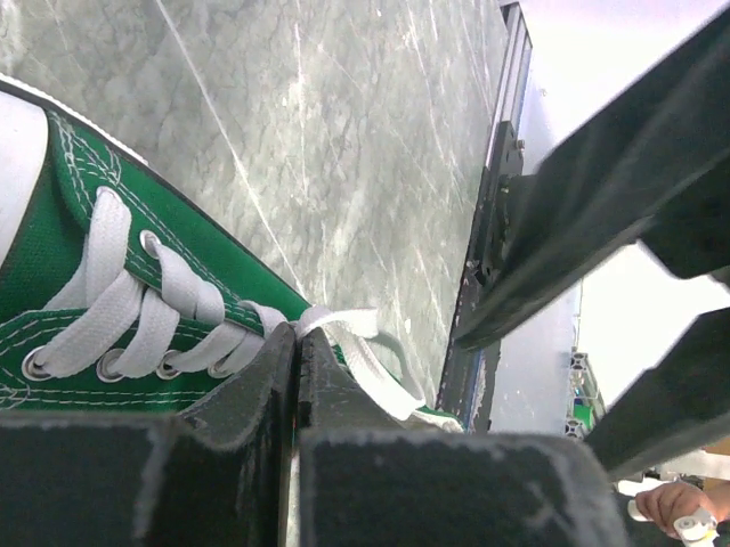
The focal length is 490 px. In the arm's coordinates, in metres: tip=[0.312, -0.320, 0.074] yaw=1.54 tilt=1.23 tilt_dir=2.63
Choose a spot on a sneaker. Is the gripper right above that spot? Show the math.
Sneaker: pixel (50, 291)
Going straight down, the gripper lands at: (163, 330)
Error right in the image ≈ -0.061 m
Error up in the image ≈ 0.010 m
Image right, in the arm's axes = (cos(yaw), sin(yaw)) = (cos(1.54), sin(1.54)) = (0.031, 1.000)
Image up, in the arm's axes = (-sin(yaw), cos(yaw)) = (-1.000, 0.031)
Move = error right × image right + error up × image up = -0.061 × (0.031, 1.000) + 0.010 × (-1.000, 0.031) = (-0.012, -0.061) m
New position = tip + move = (0.312, -0.320) + (-0.012, -0.061) = (0.300, -0.381) m
Distance to move = √((-0.012)² + (-0.061)²) = 0.062 m
Lined up (within 0.02 m)? 0.062 ≥ 0.02, so no
